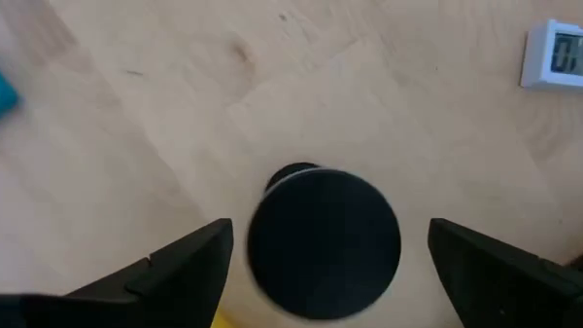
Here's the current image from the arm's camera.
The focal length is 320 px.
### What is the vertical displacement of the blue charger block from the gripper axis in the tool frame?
3.6 cm up

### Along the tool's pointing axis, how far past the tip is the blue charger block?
approximately 7.5 cm

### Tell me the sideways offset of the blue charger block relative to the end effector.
16.9 cm to the left

